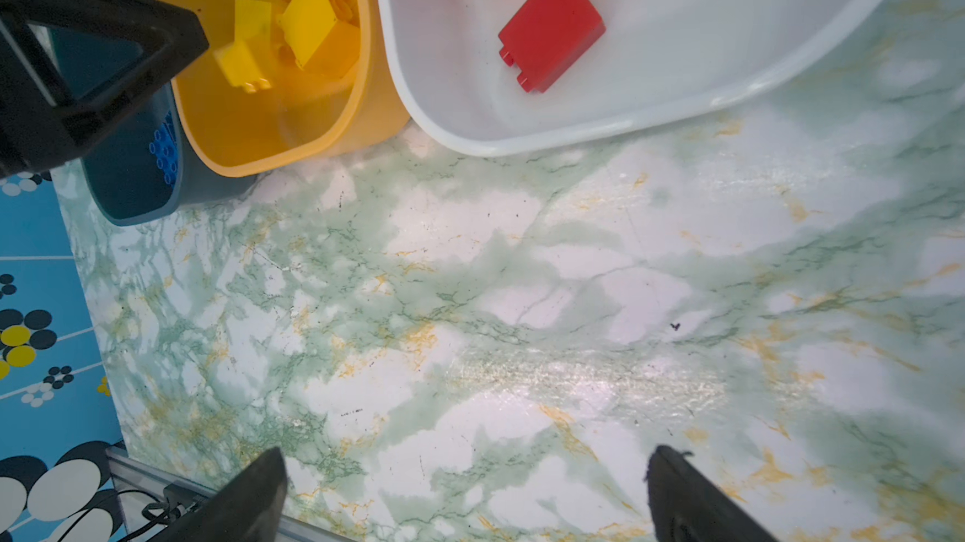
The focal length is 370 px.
How far should I advance the hand so its fingertips are level with the white tub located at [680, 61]? Tell me briefly.
Answer: 0.118 m ahead.
Looking at the gripper, is the white tub off to its left or its right? Answer in a sentence.
Answer: Pretty sure it's right.
Compute the up-down displacement of the white tub from the gripper's pointing axis in the gripper's own frame. Answer in a sentence.
Answer: I'd say 0.087 m up.
